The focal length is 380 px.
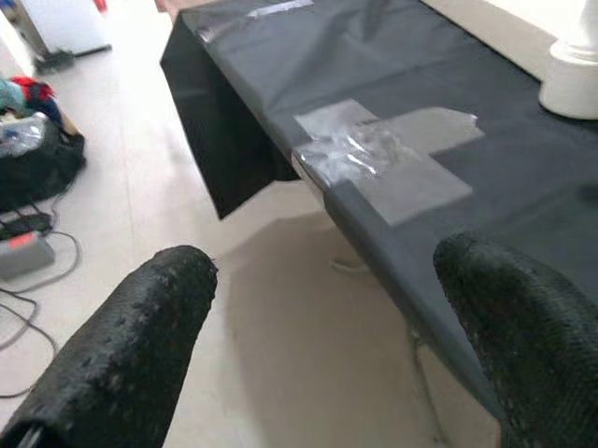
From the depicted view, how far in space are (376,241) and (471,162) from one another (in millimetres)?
94

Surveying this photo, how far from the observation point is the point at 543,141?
0.850 ft

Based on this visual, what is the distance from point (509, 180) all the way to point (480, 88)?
134 millimetres

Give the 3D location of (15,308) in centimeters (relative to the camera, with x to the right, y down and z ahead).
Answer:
(-90.3, 26.9, 118.8)

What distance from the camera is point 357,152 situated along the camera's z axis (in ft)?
0.915

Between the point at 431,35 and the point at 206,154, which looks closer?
the point at 431,35

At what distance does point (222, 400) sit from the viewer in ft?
2.887

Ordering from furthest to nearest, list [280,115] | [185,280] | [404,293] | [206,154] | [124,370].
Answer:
[206,154] > [280,115] > [404,293] > [185,280] > [124,370]

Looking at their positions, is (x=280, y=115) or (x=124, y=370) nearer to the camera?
(x=124, y=370)

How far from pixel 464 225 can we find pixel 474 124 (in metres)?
0.112

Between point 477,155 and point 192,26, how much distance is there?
53.7 centimetres

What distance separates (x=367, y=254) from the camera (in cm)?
21.7

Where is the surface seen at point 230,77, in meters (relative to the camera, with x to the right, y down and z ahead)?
(-0.085, -0.171, 0.447)

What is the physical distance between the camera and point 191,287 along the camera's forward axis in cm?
8.5

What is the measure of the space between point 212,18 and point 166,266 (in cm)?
65.0

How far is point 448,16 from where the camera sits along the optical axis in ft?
1.501

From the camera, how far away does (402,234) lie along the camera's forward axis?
0.214 metres

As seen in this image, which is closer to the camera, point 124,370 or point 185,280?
point 124,370

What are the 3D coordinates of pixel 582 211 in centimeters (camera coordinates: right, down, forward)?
(15.3, -0.6, 20.6)

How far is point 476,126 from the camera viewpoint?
0.927 ft

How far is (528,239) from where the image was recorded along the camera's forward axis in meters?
0.197

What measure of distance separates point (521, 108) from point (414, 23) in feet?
0.808

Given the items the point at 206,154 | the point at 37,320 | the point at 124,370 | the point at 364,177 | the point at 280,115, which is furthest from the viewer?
the point at 37,320
